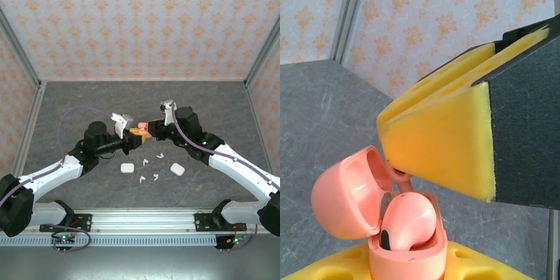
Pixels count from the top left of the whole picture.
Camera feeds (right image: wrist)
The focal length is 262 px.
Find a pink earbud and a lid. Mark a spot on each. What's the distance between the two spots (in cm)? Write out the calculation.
Pink earbud: at (409, 223), depth ~ 6.7 cm
Lid: at (344, 199), depth ~ 5.9 cm
Gap across the image ~ 1.6 cm
Depth gap = 6.7 - 5.9 = 0.8 cm
Total distance = sqrt(gap across the image**2 + depth gap**2) = sqrt(1.6**2 + 0.8**2) = 1.8 cm
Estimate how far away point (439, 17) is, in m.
0.63
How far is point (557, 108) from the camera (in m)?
0.07
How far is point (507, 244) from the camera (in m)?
0.46
